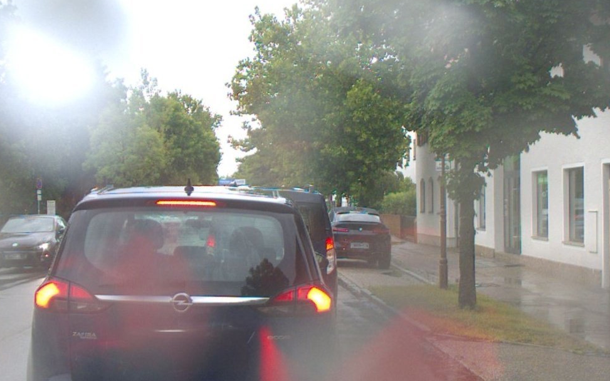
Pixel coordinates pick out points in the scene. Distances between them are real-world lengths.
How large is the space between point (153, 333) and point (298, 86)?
119ft

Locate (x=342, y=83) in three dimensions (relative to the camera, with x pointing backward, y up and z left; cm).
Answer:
(-4363, 441, -160)

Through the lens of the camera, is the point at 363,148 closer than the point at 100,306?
No

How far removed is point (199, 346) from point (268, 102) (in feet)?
116

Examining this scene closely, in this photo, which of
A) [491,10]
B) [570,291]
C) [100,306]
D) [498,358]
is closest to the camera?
[100,306]

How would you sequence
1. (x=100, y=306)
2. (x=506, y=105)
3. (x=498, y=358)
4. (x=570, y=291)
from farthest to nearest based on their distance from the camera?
(x=570, y=291)
(x=506, y=105)
(x=498, y=358)
(x=100, y=306)

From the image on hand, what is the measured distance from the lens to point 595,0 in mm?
14374

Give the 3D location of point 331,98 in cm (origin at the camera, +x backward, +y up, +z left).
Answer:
(-4167, 358, -106)

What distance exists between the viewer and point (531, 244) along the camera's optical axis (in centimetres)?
2641

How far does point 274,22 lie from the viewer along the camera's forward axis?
135 ft

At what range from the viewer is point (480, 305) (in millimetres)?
15143

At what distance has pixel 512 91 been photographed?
14001 mm

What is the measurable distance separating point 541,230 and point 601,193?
18.4 feet

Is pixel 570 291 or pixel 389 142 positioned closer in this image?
pixel 570 291

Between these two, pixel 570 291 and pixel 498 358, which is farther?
pixel 570 291

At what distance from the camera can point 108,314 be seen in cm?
518

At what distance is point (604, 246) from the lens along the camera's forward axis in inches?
804

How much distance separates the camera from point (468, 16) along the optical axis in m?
13.1

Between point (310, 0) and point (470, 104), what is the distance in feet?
101

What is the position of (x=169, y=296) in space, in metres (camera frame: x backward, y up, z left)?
(-5.23, -0.52, 0.70)

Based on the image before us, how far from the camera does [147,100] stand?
200 feet

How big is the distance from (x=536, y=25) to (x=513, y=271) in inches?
425

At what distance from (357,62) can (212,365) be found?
35.0 metres
